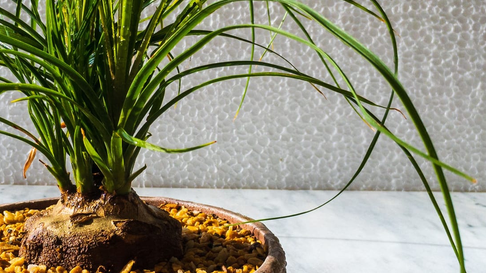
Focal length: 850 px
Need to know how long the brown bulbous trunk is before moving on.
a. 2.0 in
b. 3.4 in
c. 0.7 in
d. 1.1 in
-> b. 3.4 in
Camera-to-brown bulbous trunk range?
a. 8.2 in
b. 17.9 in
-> b. 17.9 in
